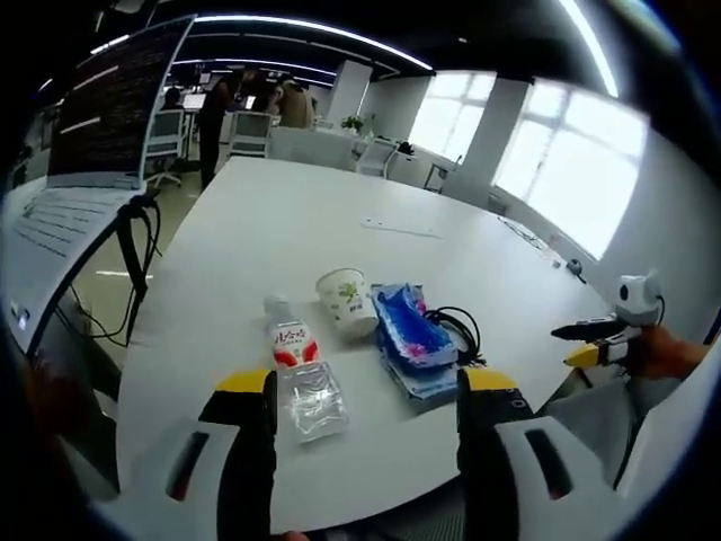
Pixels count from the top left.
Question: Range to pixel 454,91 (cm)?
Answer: 314.5 cm.

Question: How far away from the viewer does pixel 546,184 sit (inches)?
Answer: 80.8 in.

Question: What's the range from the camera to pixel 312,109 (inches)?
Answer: 85.9 in.

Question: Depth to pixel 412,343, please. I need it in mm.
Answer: 300 mm.

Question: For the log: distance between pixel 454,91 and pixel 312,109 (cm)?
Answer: 271.9 cm.

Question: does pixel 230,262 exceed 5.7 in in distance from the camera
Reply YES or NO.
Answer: YES.

